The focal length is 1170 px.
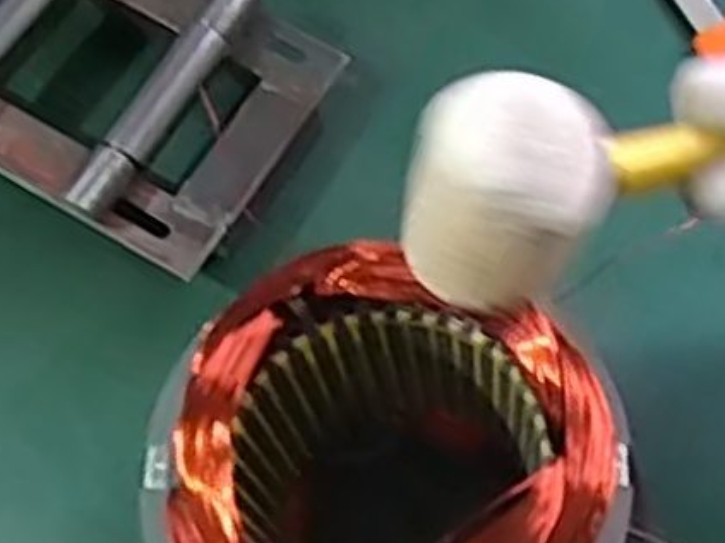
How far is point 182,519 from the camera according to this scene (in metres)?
0.371

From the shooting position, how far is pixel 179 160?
592mm

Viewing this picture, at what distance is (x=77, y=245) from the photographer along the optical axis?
588 mm

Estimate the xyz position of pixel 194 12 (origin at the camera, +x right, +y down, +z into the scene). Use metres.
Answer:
(-0.082, -0.129, 0.596)

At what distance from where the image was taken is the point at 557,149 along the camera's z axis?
1.008 ft

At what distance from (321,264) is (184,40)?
0.753 ft

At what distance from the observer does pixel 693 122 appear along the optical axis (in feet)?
1.161

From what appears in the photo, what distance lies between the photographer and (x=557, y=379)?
0.370 m

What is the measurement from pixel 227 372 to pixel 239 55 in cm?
24.1

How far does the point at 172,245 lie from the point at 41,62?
14.8 centimetres

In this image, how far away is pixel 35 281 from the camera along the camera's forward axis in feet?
1.917

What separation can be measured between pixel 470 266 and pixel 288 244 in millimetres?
270

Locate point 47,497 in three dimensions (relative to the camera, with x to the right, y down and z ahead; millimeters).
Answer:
(-141, 102, 553)

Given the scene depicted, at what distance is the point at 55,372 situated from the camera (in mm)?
570

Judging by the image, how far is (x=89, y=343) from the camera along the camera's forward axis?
22.58 inches

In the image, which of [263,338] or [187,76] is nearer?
[263,338]

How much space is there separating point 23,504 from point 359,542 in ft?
0.532

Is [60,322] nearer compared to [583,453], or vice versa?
[583,453]

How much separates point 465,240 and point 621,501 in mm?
111

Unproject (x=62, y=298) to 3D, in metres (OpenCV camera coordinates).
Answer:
(-0.141, 0.013, 0.581)
